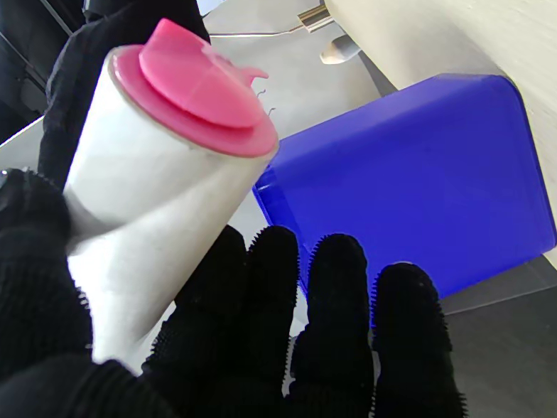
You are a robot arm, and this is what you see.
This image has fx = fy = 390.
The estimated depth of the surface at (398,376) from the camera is 11 centimetres.
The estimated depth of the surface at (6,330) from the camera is 5 centimetres.
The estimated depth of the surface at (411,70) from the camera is 58 centimetres.
